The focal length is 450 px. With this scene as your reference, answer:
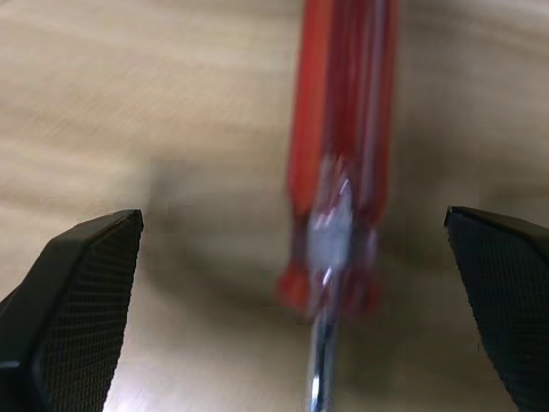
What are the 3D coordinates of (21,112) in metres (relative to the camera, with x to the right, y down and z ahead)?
(-0.063, -0.023, 0.108)

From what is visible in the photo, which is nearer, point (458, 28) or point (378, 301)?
point (378, 301)

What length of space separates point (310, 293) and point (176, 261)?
0.033 m

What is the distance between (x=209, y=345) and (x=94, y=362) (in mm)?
31

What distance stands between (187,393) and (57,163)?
0.061 meters

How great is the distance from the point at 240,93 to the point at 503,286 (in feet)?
0.232

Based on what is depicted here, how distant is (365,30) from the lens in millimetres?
97

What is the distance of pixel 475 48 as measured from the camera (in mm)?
113

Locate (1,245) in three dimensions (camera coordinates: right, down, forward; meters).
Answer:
(-0.064, 0.009, 0.104)

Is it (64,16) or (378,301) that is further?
(64,16)

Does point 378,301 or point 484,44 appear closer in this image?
point 378,301

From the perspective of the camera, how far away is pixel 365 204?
9.3 centimetres

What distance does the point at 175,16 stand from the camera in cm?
11.3

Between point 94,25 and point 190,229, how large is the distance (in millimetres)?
59

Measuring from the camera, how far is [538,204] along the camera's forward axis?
10.8 centimetres

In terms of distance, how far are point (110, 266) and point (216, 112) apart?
4.7 cm

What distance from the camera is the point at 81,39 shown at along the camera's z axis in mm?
112

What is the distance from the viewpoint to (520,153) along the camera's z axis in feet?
0.361

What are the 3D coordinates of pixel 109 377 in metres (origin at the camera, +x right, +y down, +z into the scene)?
(-0.029, 0.030, 0.079)

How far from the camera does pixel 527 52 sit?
0.114 m

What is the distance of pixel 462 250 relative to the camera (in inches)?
3.70
